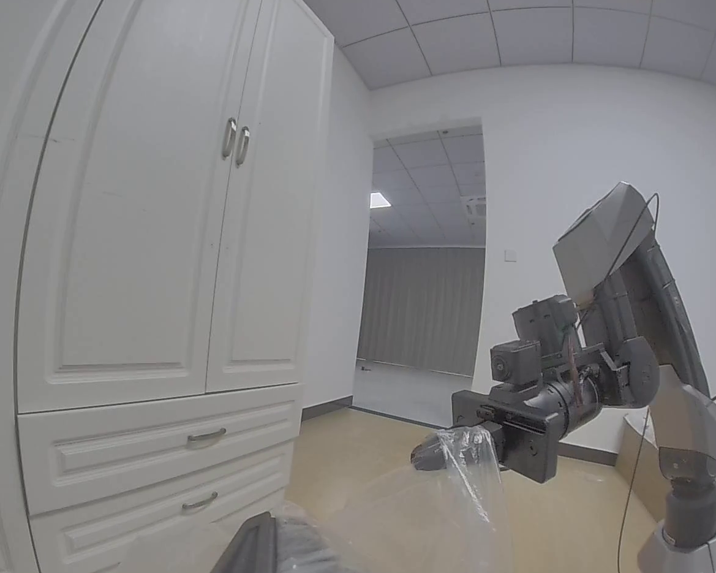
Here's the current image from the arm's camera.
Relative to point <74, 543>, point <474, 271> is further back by 544 cm.
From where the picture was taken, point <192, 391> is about 58 cm away.
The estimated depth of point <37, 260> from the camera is 32 cm.
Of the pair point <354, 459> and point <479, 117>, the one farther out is point <479, 117>.
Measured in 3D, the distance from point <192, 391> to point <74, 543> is 40 cm.
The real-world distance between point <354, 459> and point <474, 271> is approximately 489 cm.
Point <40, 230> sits 33 cm from the camera.
